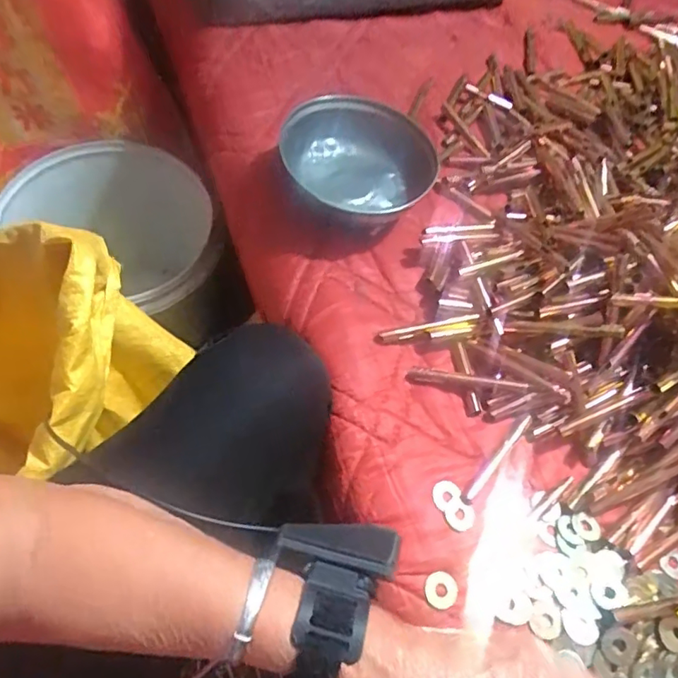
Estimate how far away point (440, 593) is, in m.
0.353
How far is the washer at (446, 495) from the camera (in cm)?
38.7
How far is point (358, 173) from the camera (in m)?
0.468
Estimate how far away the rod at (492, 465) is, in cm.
40.8
